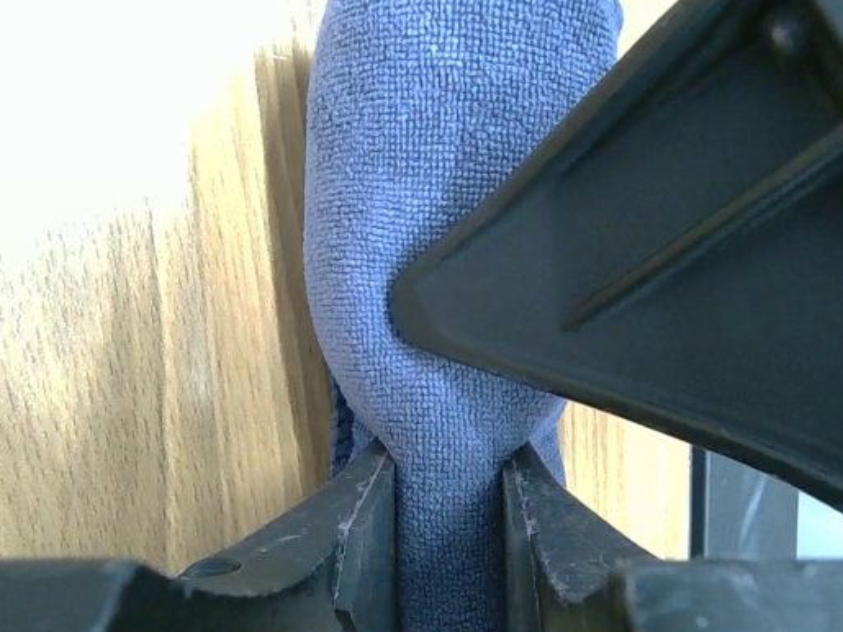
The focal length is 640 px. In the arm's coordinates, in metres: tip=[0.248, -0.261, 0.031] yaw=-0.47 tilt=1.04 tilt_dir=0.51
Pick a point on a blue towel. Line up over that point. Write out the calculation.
Blue towel: at (446, 71)
Where the gripper would land: (389, 431)
Offset right in the picture ≈ -0.025 m (measured in the arm's xy plane; from this camera angle, the point appears right of the landing spot)
Offset up in the picture ≈ 0.070 m
Picture right, in the arm's axes = (cos(yaw), sin(yaw)) = (cos(-0.47), sin(-0.47)) = (0.892, -0.453)
Picture up, in the arm's axes = (-sin(yaw), cos(yaw)) = (0.453, 0.892)
Move = offset right × picture right + offset up × picture up = -0.025 × (0.892, -0.453) + 0.070 × (0.453, 0.892) = (0.009, 0.074) m
Target = tip + move = (0.248, -0.261) + (0.009, 0.074) = (0.257, -0.187) m
Length of the move = √(0.009² + 0.074²) = 0.075 m
Lined up already (within 0.02 m)? 0.075 ≥ 0.02, so no
